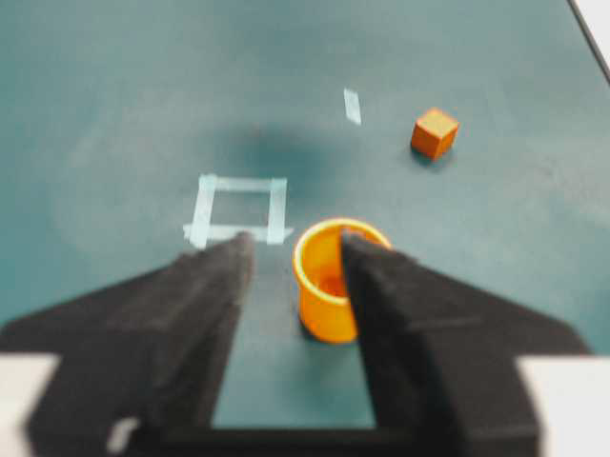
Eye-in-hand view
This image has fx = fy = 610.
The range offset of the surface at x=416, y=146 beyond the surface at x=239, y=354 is 4.6 inches.
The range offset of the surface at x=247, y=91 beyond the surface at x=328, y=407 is 6.7 inches.
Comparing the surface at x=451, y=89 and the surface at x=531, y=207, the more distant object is the surface at x=451, y=89.
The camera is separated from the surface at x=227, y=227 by 16.9 inches.
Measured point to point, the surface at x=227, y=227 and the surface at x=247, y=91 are 5.9 inches apart.
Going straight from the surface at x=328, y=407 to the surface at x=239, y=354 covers 2.4 inches.
